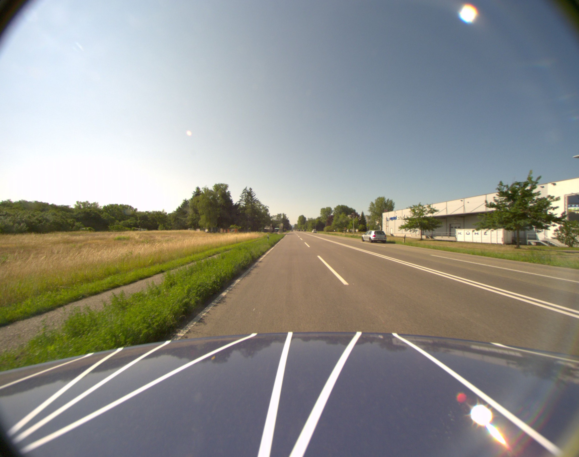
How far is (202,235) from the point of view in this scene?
154ft

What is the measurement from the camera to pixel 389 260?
10.0m

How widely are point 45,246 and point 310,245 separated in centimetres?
2579

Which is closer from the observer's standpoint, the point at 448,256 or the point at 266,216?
the point at 448,256

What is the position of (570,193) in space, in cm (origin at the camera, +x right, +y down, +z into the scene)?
(3793, -510, 2758)

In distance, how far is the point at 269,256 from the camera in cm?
1270

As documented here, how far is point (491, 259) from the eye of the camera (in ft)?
36.9

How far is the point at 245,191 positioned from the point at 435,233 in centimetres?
5738

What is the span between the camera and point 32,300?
5.04m

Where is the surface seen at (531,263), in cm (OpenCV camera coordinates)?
(1130, 154, 954)

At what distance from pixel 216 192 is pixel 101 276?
68140 mm

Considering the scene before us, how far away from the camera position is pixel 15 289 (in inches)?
191

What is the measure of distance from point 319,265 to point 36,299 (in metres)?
8.63

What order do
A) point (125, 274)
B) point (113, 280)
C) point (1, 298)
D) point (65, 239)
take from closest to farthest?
point (1, 298) < point (113, 280) < point (125, 274) < point (65, 239)

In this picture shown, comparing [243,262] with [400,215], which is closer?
[243,262]

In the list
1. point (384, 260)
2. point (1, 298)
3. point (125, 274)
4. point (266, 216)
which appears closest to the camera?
point (1, 298)

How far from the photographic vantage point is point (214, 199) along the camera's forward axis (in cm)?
6535

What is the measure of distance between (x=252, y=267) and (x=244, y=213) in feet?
200

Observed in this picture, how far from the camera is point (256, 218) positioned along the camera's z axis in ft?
220

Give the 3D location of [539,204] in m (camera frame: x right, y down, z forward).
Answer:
(20.35, -2.13, 16.64)

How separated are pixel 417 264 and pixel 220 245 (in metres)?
15.3

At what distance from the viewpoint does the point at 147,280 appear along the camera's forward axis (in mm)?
7399

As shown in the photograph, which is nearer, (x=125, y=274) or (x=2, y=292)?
(x=2, y=292)
